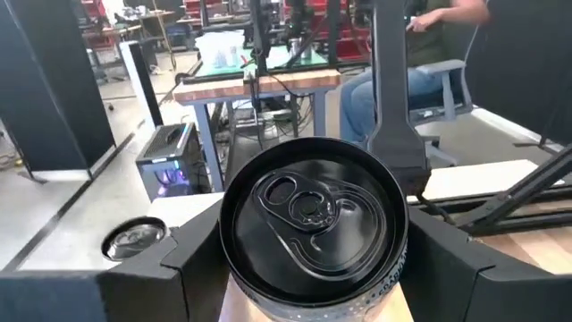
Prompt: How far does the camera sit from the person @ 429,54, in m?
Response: 1.554 meters

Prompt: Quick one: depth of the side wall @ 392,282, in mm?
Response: 77 millimeters

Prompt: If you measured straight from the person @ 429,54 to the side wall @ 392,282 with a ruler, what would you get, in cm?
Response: 176.4 centimeters

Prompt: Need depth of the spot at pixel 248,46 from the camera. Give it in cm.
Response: 146.1 centimeters

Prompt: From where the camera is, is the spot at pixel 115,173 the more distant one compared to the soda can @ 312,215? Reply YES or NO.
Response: YES

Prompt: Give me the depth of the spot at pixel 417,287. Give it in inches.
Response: 3.2 inches

